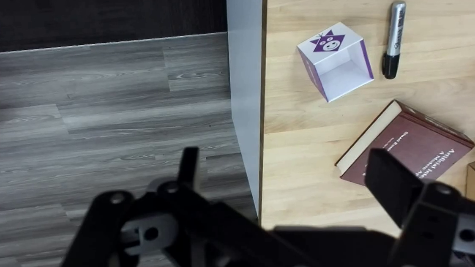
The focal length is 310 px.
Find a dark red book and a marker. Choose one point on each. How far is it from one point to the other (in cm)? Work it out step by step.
Dark red book: pixel (410, 139), depth ≈ 65.4 cm
Marker: pixel (394, 39), depth ≈ 53.5 cm
Difference in the image plane ≈ 20.2 cm
Depth difference = 65.4 - 53.5 = 11.9 cm
Straight-line distance = sqrt(difference in the image plane^2 + depth difference^2) = sqrt(20.2^2 + 11.9^2) = 23.4 cm
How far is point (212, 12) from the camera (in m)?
1.348
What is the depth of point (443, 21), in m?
0.545
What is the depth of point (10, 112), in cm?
152.0
